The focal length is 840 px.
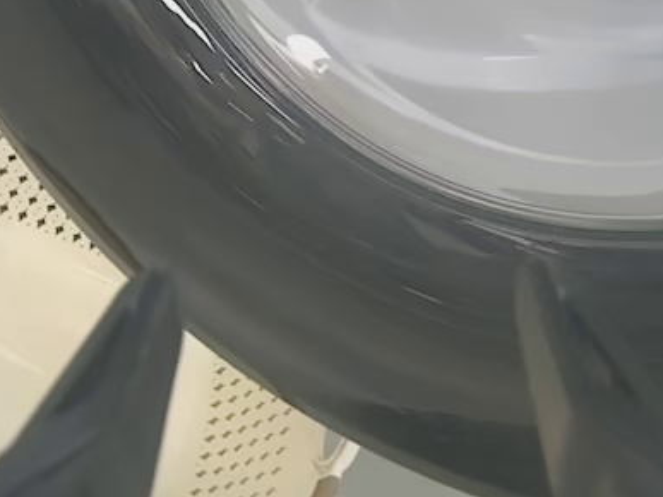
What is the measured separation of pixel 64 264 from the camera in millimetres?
556

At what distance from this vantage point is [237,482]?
0.50m

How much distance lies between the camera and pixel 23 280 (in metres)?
0.55

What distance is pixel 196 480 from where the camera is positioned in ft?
1.74
